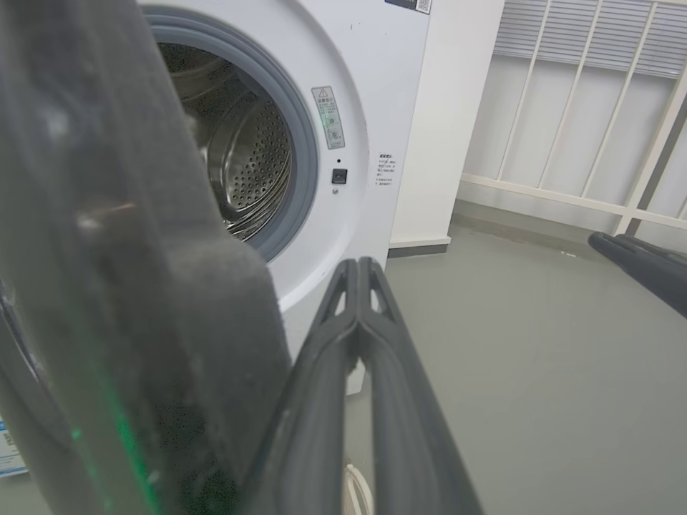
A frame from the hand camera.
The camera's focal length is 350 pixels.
the surface at (607, 337) depth from viewpoint:
3.4 feet
sensor-to-surface at (349, 71) distance:
1.4 feet
the surface at (661, 33) range from camera:
4.4 feet
the surface at (559, 144) camera depth:
5.6 feet
